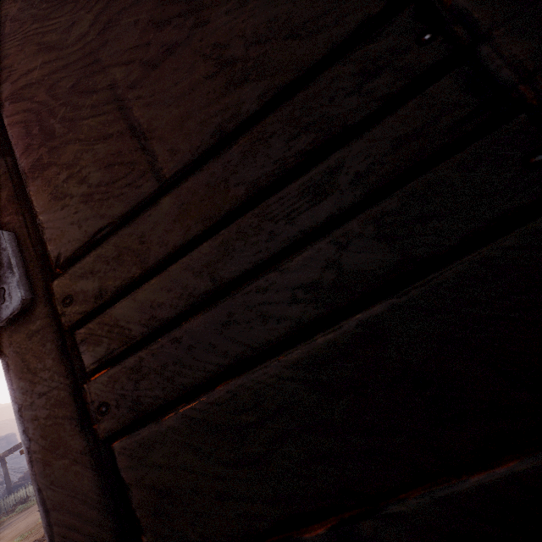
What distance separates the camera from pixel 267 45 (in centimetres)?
62

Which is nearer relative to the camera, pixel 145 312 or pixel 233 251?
pixel 233 251

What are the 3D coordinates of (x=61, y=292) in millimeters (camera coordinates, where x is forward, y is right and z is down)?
(751, -581, 60)

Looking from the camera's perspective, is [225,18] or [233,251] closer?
[233,251]

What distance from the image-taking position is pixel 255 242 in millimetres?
585

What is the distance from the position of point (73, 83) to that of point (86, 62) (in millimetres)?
74

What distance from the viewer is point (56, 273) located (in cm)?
77

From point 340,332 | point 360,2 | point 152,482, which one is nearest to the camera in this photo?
point 340,332

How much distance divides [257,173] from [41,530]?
11.6 metres

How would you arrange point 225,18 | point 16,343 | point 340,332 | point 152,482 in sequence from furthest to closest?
point 16,343, point 225,18, point 152,482, point 340,332

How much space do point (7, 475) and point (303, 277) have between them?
3041cm

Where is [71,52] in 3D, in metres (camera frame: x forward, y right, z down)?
(0.83, -0.61, -0.67)

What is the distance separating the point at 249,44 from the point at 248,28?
42mm

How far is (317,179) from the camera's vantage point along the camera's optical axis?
56 cm

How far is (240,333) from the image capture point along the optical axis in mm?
577

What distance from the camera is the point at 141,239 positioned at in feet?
2.23

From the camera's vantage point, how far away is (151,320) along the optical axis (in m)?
0.65

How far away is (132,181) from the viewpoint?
27.8 inches

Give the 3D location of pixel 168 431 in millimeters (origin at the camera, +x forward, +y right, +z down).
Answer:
(610, -232, 361)

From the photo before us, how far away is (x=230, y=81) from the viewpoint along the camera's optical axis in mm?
641

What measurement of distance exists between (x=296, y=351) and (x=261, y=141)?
0.46m

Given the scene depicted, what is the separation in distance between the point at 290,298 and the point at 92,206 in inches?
23.9

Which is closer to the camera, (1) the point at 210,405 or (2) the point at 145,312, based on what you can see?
(1) the point at 210,405
